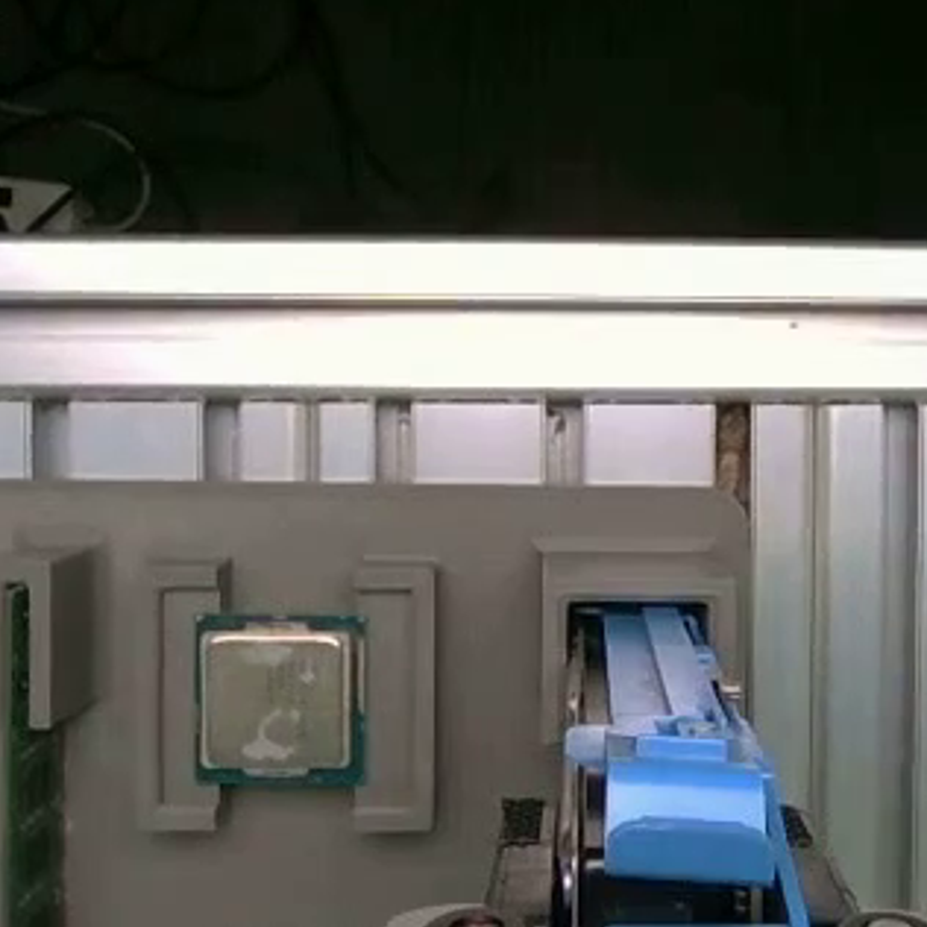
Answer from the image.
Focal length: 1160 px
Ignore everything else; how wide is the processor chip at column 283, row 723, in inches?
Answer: Approx. 1.3 in
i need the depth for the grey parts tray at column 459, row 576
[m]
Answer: Approx. 0.263 m
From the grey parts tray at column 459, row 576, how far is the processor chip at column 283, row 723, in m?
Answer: Approx. 0.049 m
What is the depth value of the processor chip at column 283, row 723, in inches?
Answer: Approx. 9.9 in
